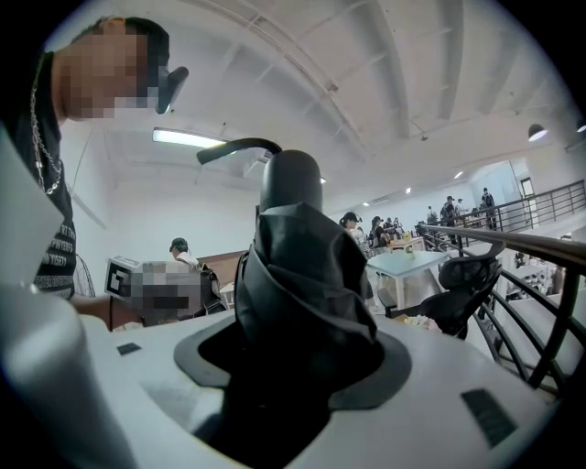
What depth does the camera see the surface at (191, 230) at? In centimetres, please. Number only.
235.2

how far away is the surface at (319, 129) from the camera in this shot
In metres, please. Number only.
2.354

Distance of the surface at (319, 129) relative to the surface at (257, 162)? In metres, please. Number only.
1.457

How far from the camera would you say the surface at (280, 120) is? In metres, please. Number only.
1.967

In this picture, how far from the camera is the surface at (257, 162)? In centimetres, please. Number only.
211.5

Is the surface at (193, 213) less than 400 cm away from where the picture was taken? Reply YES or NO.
YES

